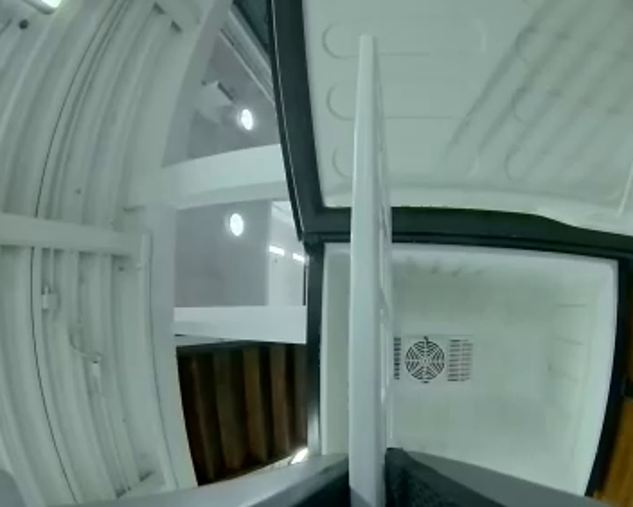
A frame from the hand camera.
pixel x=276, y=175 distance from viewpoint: 146.1 cm
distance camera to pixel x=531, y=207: 23.3 cm
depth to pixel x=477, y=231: 26.3 cm
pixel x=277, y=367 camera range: 256.3 cm
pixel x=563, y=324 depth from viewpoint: 34.8 cm
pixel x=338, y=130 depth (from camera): 27.5 cm
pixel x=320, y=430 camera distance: 32.8 cm
